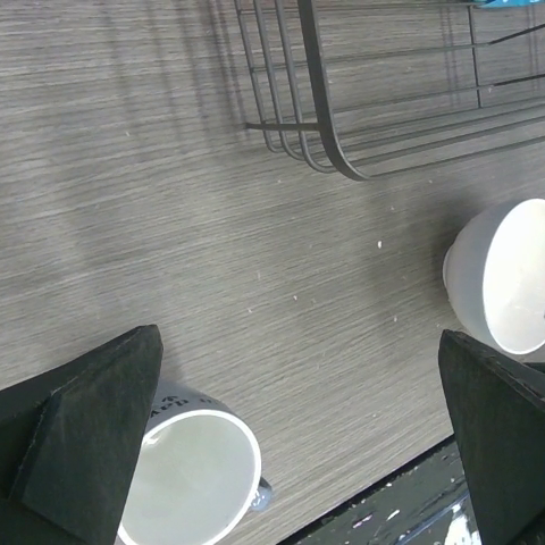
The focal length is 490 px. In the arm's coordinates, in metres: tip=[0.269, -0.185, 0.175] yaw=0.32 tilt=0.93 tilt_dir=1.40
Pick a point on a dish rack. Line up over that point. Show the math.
Dish rack: pixel (428, 84)
Where the gripper would land: (153, 285)
Error right in the picture ≈ 0.212 m
Error up in the picture ≈ 0.144 m
Picture right, in the arm's axes = (cos(yaw), sin(yaw)) = (cos(0.32), sin(0.32)) = (0.949, 0.315)
Picture up, in the arm's axes = (-sin(yaw), cos(yaw)) = (-0.315, 0.949)
Move = error right × picture right + error up × picture up = 0.212 × (0.949, 0.315) + 0.144 × (-0.315, 0.949) = (0.156, 0.203) m
New position = tip + move = (0.269, -0.185) + (0.156, 0.203) = (0.425, 0.018) m
Distance to move = √(0.156² + 0.203²) = 0.256 m
Lined up before moving (within 0.02 m)? 0.256 ≥ 0.02, so no
